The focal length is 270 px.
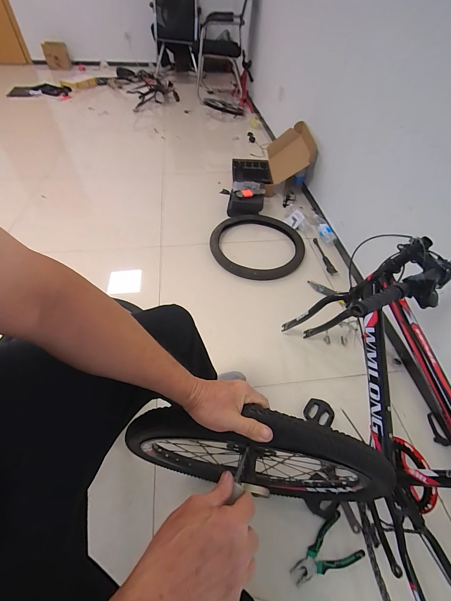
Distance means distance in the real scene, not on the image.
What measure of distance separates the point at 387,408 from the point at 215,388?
52.2 cm

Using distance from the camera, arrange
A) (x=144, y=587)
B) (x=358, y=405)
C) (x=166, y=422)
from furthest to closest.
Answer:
(x=358, y=405) → (x=166, y=422) → (x=144, y=587)

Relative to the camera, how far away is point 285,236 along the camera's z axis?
1480mm

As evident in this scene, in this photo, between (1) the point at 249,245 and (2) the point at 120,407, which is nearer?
(2) the point at 120,407

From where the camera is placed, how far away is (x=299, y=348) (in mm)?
1061

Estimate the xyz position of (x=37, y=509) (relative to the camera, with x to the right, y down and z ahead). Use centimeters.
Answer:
(-26.3, 29.1, 38.3)

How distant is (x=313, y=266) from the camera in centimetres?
135.3

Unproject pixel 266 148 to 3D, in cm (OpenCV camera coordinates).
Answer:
(31.6, -117.2, 210.9)

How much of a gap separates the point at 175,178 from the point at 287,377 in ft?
5.54

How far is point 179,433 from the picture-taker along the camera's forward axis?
0.44 meters

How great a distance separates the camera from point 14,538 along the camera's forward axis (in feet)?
1.16

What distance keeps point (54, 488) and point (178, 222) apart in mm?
1950

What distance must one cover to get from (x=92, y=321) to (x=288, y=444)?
12.62 inches

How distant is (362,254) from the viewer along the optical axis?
1175mm

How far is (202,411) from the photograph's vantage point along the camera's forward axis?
0.39m

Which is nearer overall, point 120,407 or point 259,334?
point 120,407

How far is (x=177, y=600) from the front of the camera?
0.23m

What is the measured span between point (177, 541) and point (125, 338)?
0.21 m

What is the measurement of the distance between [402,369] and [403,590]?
0.61m

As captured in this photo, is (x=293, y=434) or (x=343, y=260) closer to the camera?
(x=293, y=434)

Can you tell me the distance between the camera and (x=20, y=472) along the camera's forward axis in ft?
1.30

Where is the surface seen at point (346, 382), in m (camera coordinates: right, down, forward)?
(0.430, 0.290, 0.974)

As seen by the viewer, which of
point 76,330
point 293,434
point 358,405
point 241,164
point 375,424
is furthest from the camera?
point 241,164
